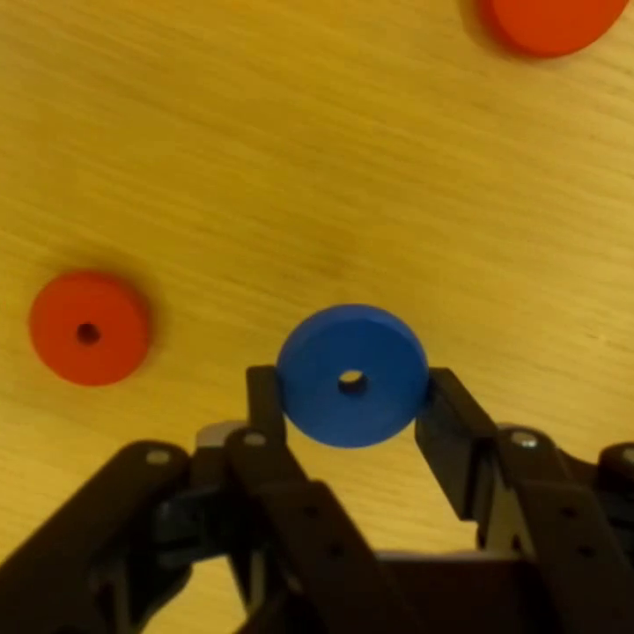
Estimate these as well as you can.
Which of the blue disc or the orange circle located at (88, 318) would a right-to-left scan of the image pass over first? The blue disc.
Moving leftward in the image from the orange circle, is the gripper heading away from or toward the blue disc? Away from.
